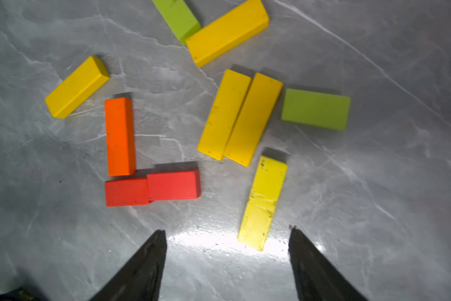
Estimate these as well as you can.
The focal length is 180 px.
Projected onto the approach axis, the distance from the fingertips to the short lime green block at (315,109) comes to 11.0 centimeters.
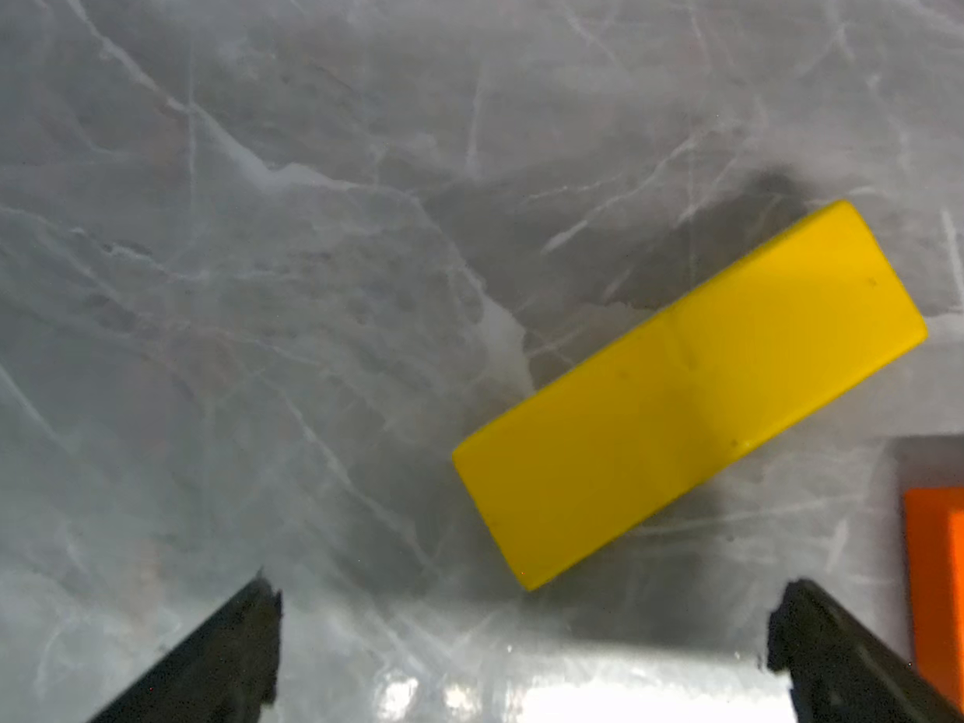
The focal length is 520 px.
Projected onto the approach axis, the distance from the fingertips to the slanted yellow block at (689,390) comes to 2.1 centimeters.
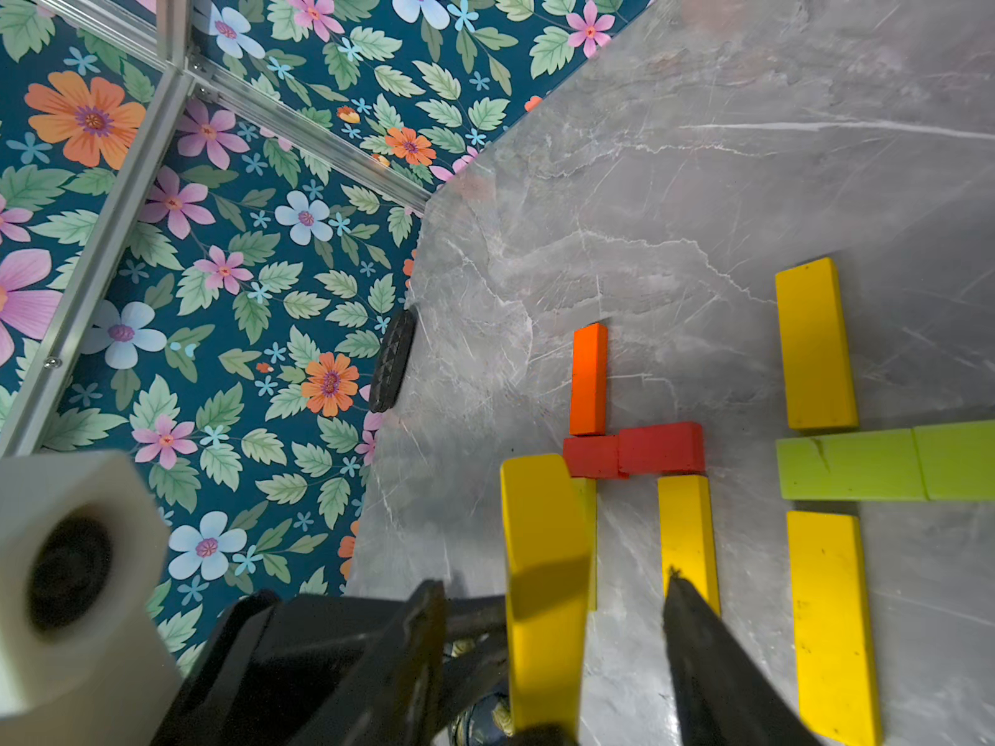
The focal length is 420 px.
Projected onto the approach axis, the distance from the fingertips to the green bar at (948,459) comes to 8.3 centimeters.
